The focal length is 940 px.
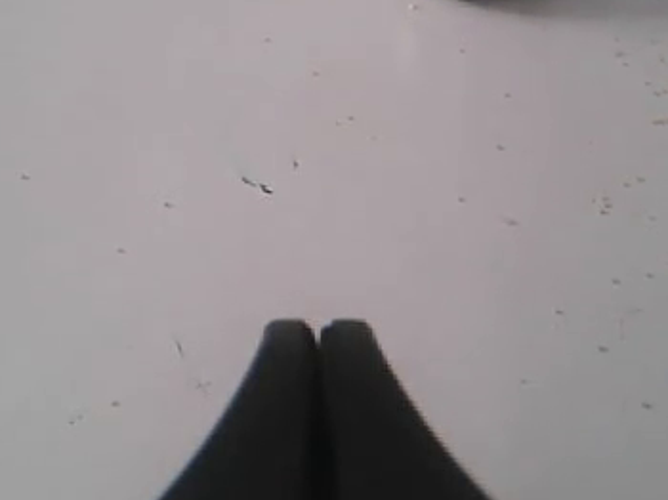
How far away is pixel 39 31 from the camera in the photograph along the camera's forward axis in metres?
0.393

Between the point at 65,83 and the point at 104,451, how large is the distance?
16.5 centimetres

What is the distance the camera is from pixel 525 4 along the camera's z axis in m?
0.392

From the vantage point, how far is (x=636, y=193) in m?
0.319

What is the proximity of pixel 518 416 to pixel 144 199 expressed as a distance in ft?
0.471

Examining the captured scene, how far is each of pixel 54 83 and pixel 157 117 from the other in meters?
0.051

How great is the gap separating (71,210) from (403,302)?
0.119m

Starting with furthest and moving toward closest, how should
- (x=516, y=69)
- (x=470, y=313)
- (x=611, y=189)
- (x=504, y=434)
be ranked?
(x=516, y=69), (x=611, y=189), (x=470, y=313), (x=504, y=434)

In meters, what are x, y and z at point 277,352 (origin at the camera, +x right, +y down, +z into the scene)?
(-0.007, 0.012, 0.110)

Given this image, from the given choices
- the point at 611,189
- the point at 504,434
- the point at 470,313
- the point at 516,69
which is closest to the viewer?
the point at 504,434

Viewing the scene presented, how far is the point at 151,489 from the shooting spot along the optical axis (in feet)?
0.844

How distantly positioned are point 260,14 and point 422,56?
0.245 feet

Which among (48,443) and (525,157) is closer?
(48,443)

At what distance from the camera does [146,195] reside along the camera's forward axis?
1.068ft

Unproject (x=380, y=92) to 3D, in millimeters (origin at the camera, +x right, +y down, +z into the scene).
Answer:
(18, -60, 358)

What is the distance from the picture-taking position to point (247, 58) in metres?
0.375

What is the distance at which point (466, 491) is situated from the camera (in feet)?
0.263

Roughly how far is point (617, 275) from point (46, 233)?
0.186 meters

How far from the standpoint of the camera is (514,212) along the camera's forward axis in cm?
31.5

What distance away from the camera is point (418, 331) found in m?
0.286

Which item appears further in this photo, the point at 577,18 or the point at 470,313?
the point at 577,18

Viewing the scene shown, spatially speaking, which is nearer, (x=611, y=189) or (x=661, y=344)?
(x=661, y=344)

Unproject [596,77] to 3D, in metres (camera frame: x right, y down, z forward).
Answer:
(0.101, -0.066, 0.359)
